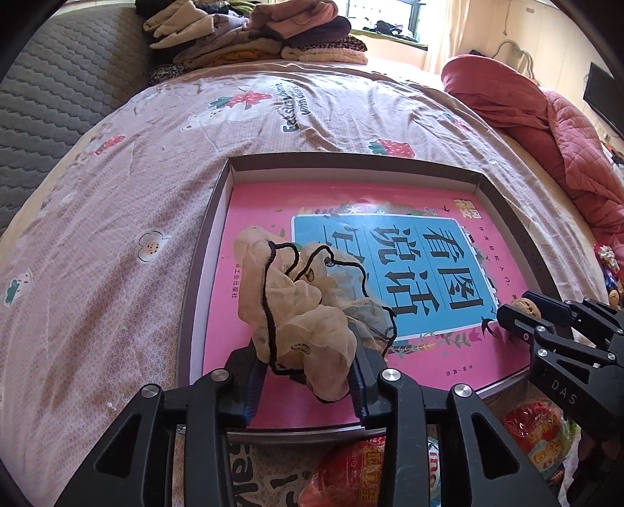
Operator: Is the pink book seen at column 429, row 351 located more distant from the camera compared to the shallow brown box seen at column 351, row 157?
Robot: no
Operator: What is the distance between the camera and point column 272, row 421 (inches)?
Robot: 4.4
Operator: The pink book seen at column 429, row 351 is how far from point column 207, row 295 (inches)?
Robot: 6.0
